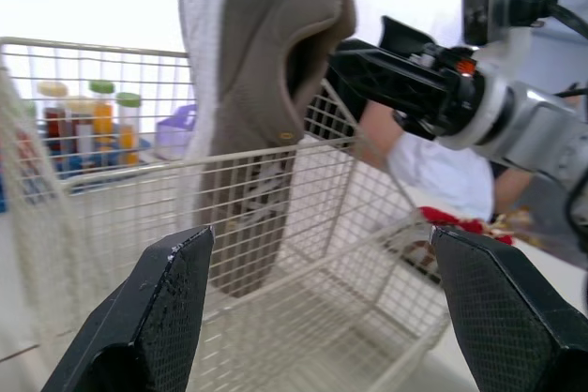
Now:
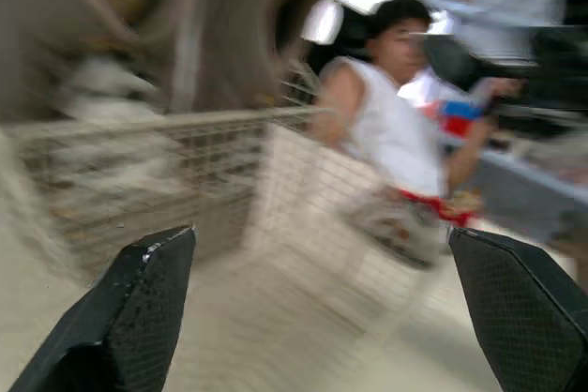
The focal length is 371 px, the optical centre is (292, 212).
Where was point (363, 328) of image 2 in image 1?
[390, 354]
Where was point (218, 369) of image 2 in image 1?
[247, 389]
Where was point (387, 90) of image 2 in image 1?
hidden
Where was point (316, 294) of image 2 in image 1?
[345, 318]
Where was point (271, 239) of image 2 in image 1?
[303, 263]
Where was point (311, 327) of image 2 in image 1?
[339, 352]
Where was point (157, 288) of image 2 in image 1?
on the gripper
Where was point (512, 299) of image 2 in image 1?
on the gripper
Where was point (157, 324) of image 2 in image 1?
on the gripper
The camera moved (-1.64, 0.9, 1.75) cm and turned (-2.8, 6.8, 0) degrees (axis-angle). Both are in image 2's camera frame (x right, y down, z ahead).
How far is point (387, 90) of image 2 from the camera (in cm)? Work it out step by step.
Same point in image 1: hidden, so can't triangulate
Depth ≈ 104.9 cm
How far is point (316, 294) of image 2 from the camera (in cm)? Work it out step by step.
Same point in image 1: (345, 318)
Lens distortion: small
Corrected for the turn = (345, 318) rotated by (2.8, -6.8, 0) degrees = (300, 298)
Parallax in x = 300 - 316 = -16 px
Pixels from centre = 300 - 292 = 8 px
Depth = (focal length · move right - pixels from centre · move ahead) / parallax = (371 · (-1.64) - 8 · 1.75) / (-16) = (-608.44 - 14) / (-16) = -622.44 / (-16) = 38.9 cm
